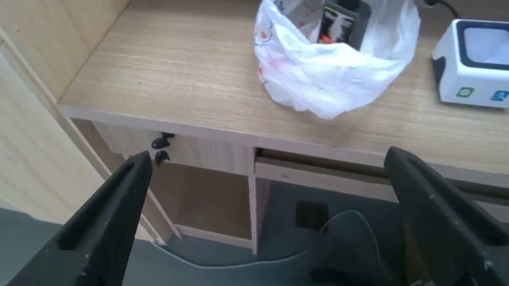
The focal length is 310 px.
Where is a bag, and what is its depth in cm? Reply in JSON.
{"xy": [326, 79], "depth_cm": 34.1}
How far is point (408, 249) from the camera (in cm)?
100.3
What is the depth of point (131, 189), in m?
0.107
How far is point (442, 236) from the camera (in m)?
0.091
